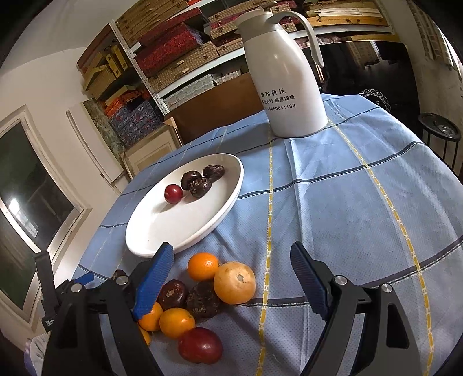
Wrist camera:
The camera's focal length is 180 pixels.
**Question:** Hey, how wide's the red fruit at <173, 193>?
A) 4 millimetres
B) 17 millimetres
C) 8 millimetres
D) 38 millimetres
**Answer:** D)

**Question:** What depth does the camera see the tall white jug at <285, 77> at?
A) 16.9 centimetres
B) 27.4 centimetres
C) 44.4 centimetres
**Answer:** B)

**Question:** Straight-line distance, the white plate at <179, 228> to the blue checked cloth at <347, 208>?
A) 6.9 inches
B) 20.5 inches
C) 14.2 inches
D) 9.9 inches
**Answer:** D)

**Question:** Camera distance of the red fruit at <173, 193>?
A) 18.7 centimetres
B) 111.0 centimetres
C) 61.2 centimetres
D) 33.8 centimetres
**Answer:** D)

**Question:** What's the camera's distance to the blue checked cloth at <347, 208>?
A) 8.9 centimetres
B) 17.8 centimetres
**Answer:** B)

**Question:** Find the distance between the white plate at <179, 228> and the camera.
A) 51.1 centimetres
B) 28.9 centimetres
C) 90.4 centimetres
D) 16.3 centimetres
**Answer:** B)

